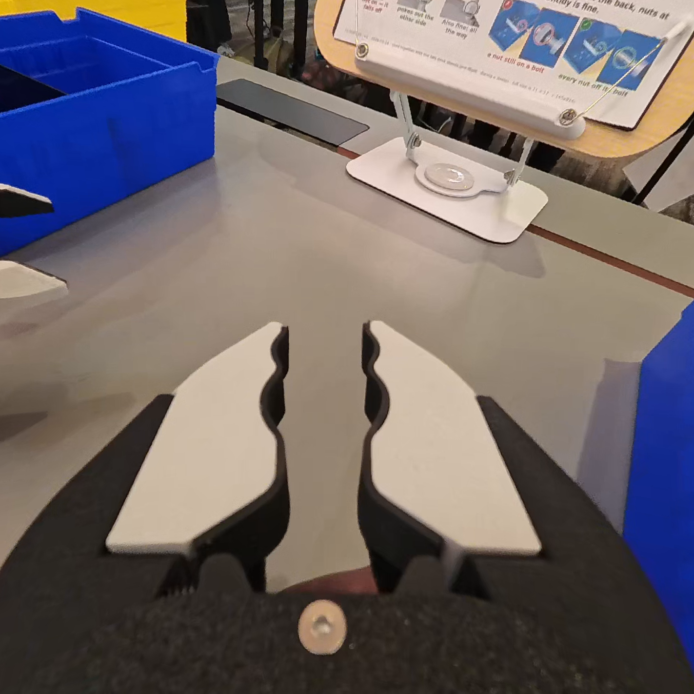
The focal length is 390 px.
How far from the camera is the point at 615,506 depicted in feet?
0.836

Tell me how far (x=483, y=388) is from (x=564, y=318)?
13.1 cm

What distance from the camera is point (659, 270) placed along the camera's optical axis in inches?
17.57

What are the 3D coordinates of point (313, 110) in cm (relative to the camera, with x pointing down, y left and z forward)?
(-36.6, 5.4, 61.5)

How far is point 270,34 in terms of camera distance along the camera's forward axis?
8.789 feet

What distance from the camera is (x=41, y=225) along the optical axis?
328 millimetres

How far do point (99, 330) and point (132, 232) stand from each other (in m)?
0.125

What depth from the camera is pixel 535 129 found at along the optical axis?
1.140ft

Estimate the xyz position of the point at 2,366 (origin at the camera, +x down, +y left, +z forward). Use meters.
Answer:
(0.014, 0.232, 0.251)

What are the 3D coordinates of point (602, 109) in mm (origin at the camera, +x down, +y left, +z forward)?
(-189, -202, 329)

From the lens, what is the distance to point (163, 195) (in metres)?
0.408

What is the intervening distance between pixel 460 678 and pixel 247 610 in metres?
0.026

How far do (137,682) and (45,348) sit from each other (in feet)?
0.964

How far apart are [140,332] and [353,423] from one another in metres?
0.173

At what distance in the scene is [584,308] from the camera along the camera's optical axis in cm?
38.5

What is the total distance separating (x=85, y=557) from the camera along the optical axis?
0.189ft

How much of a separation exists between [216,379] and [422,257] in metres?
0.338

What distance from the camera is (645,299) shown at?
40.8 cm
